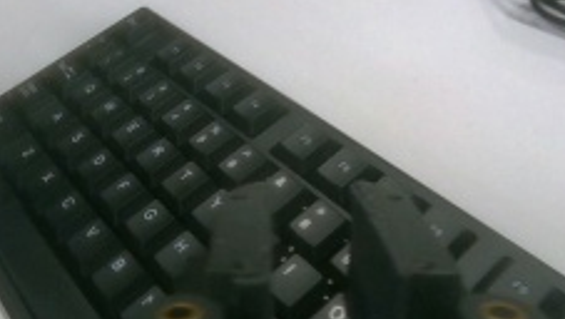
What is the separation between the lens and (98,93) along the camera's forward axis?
231 millimetres

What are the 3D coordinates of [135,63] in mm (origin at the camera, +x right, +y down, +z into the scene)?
(-66, -43, 243)

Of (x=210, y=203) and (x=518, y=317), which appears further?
(x=210, y=203)

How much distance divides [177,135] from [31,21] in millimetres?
174

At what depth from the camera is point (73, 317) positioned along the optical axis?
164 millimetres

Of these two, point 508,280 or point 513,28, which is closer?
point 508,280

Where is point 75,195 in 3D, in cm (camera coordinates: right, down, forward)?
(-7.6, 1.3, 19.5)

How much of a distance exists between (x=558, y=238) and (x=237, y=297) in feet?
0.480

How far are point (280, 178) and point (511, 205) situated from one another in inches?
3.26

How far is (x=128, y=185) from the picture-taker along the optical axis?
19.4 cm

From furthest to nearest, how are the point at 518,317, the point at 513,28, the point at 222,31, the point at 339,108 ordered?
1. the point at 222,31
2. the point at 513,28
3. the point at 339,108
4. the point at 518,317

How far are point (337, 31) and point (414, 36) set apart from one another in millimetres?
38

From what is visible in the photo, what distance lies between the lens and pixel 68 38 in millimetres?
302

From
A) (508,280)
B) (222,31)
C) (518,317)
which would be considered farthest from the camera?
(222,31)

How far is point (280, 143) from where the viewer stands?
0.643 feet

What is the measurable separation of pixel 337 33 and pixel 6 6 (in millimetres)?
212

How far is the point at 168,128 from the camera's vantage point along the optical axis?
0.212m

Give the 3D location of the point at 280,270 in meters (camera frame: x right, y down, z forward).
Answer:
(-0.001, 0.033, 0.162)

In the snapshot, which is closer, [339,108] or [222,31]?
[339,108]

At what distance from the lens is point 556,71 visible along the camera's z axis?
236mm

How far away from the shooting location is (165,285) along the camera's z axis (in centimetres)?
16.8

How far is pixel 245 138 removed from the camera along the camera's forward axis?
20.5 centimetres

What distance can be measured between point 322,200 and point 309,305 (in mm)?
38
